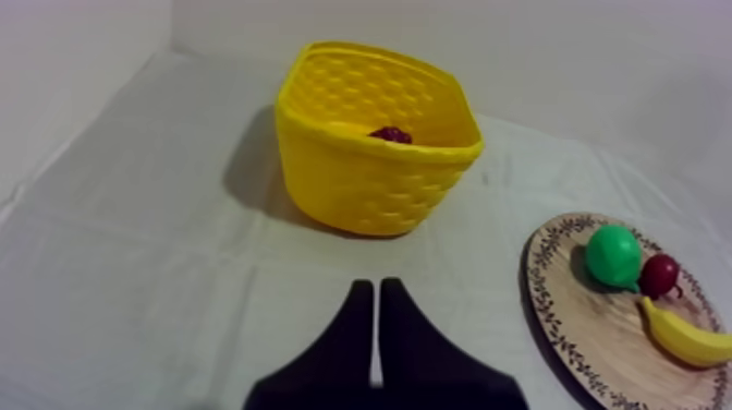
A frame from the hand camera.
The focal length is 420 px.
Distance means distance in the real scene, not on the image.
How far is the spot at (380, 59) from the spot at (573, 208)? 33.0 centimetres
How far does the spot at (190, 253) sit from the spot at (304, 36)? 42.8 centimetres
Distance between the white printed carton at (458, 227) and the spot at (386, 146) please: The camera can't see the white printed carton from here.
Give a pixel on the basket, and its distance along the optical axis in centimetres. (370, 175), 34.8 centimetres
